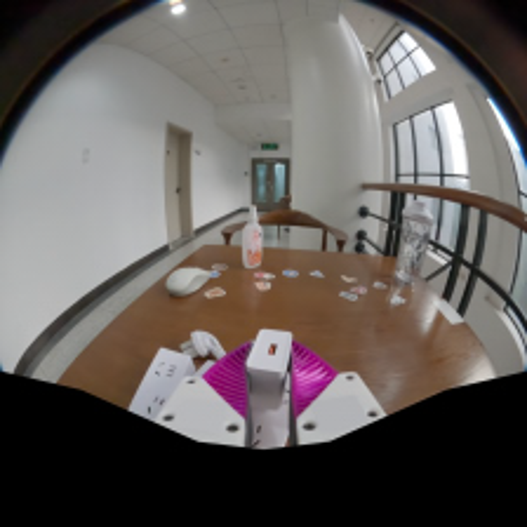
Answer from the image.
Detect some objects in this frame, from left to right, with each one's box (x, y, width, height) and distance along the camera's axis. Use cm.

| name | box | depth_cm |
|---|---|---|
| white card | [129, 348, 66, 73] | 17.4 |
| white computer mouse | [165, 268, 47, 28] | 37.7 |
| small sticker | [205, 287, 21, 12] | 39.5 |
| wooden chair | [221, 209, 127, 43] | 120.2 |
| clear plastic bottle | [242, 205, 22, 63] | 48.1 |
| small sticker | [391, 294, 14, 12] | 36.4 |
| clear plastic bottle | [395, 200, 38, 85] | 36.9 |

